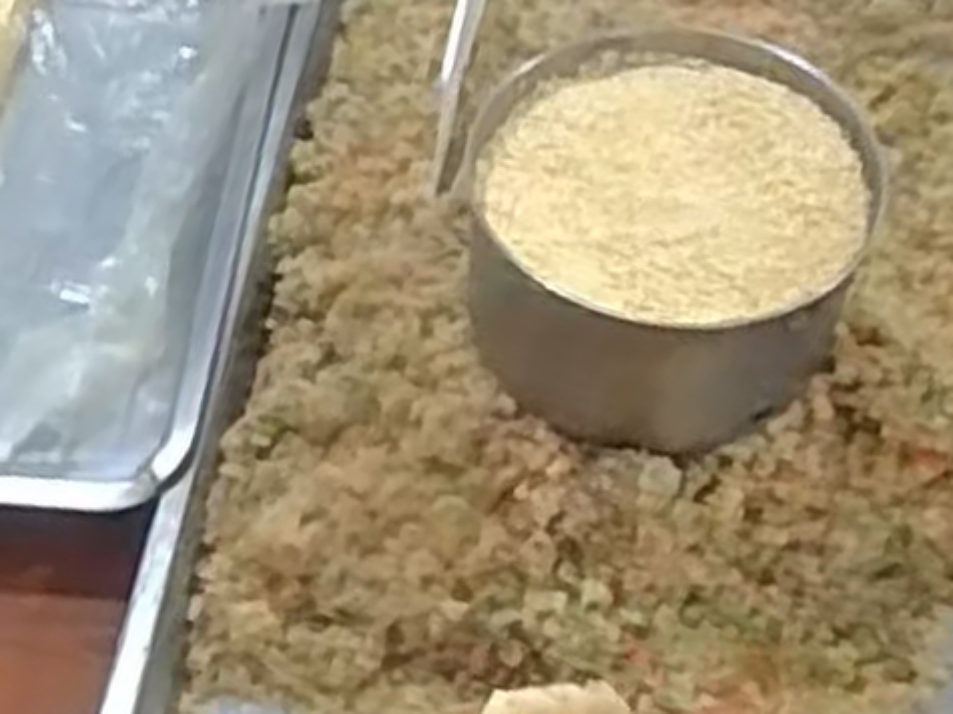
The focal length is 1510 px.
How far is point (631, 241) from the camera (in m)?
0.517
